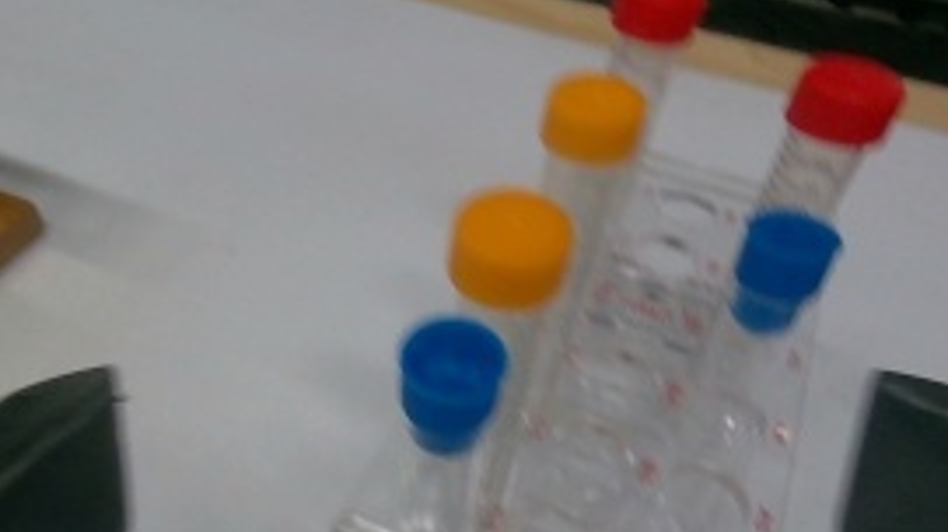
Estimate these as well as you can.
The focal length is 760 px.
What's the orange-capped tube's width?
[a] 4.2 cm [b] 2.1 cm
b
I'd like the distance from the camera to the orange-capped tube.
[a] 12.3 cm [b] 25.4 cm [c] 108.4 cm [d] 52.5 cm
a
